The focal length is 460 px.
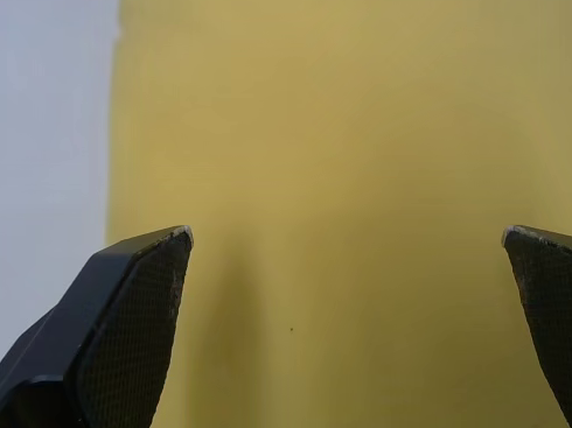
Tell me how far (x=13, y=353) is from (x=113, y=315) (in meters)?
0.01

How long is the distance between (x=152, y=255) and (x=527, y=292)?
0.241ft

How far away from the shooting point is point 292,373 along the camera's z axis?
0.389 ft

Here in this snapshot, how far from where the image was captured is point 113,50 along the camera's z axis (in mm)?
170

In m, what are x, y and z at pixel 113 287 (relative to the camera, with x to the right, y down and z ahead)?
(-0.025, 0.011, 0.068)

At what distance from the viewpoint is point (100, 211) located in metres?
0.14

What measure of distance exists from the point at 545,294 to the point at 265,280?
0.07 metres

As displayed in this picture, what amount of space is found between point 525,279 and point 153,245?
73 mm

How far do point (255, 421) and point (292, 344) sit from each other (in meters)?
0.02

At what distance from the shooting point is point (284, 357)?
120 mm

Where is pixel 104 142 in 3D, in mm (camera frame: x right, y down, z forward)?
(-60, -24, 154)

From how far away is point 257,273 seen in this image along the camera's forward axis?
0.417 ft

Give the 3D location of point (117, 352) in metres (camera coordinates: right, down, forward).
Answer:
(-0.024, 0.019, 0.065)

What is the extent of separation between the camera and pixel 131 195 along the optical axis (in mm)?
143

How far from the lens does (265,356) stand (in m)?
0.12

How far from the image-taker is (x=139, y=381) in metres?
0.07

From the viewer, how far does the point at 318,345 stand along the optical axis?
0.12 meters
